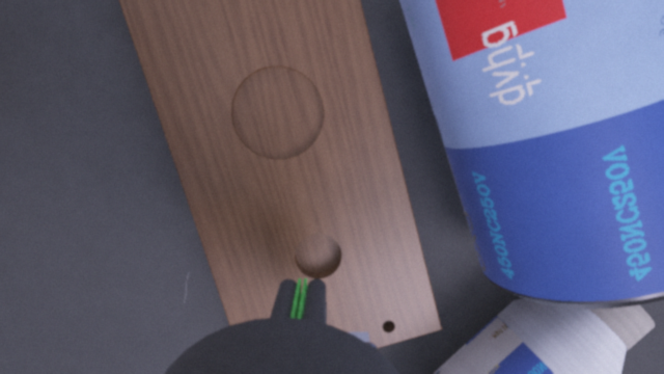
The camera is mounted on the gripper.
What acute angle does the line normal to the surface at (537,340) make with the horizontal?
33 degrees.

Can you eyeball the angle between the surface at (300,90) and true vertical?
90 degrees.

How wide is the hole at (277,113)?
35 mm.

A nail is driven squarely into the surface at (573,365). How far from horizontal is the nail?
64 degrees.

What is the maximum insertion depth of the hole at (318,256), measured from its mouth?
7 mm.

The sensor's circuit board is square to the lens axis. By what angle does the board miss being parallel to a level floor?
9 degrees.

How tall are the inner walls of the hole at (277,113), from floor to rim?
3 mm.

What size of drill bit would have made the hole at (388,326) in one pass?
6 mm.

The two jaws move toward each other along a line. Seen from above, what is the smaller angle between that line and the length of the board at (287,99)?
75 degrees.

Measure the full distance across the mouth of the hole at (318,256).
19 mm.

